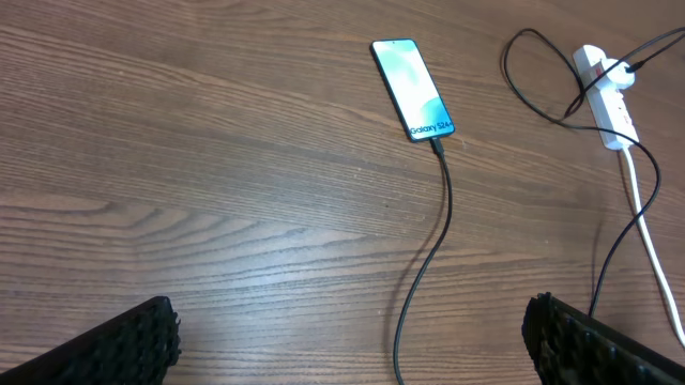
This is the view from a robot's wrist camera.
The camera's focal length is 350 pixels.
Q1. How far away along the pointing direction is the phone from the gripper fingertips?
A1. Approx. 40.9 centimetres.

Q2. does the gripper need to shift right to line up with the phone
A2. Yes.

